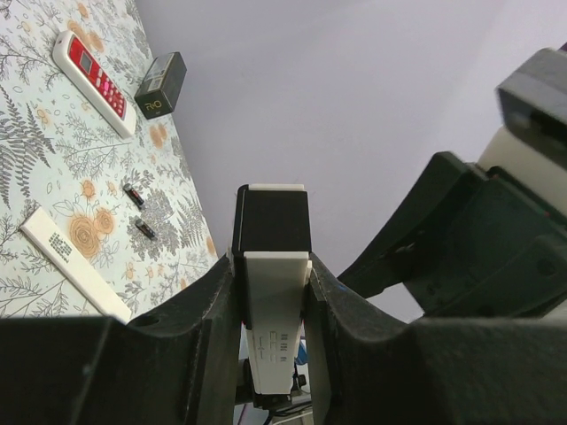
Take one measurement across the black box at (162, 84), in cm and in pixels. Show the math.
True span ≈ 6.8 cm
Edges: (144, 76), (179, 93)
Span in pixels = sqrt((179 - 144)^2 + (93 - 76)^2) = 39 px
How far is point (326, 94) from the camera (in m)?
0.708
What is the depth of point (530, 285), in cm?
14.7
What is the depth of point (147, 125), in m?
0.559
